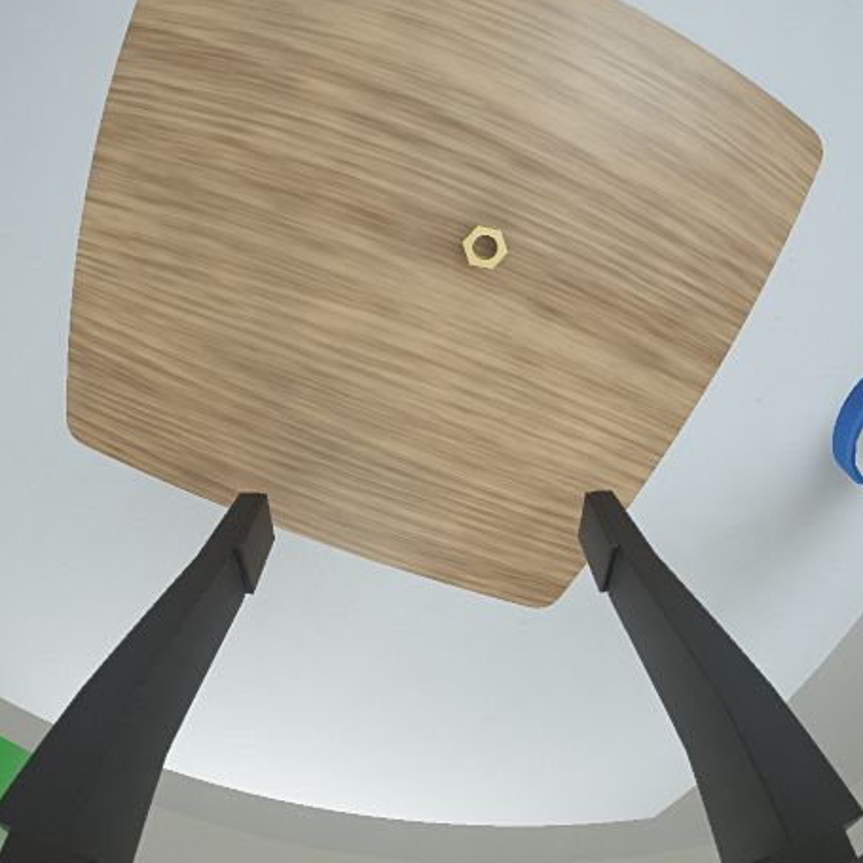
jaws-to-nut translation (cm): right 3; up 4; forward 15
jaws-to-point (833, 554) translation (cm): right 35; down 18; forward 16
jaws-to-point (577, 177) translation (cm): right 7; up 8; forward 16
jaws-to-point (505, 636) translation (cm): right 6; down 24; forward 18
